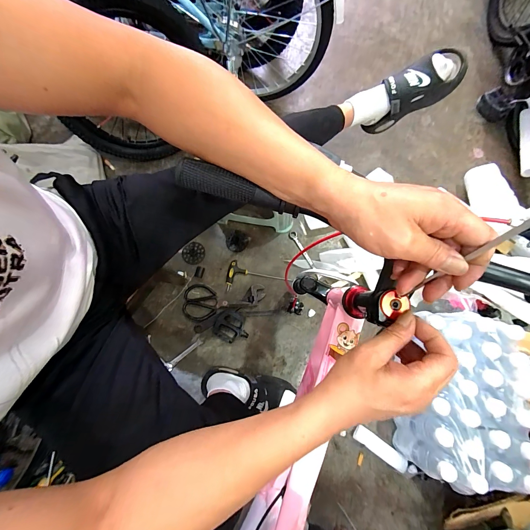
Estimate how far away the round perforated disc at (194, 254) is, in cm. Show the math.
Edge pixels: (181, 253), (205, 253)
Real span ≈ 8.0 cm
Span in pixels = 205 − 181 = 24 px
Focal length ≈ 270 px
Distance = focal length × real span / span in pixels = 270 × 8.0 / 24 = 90.0 cm
